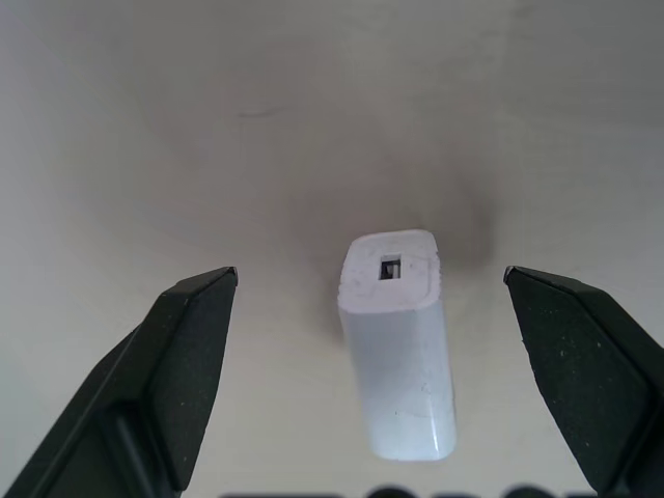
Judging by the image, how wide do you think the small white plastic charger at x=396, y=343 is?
Just about 2.3 cm.
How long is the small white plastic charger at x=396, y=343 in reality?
close to 6.5 cm
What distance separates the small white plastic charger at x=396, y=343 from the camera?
Somewhere near 9.5 cm.
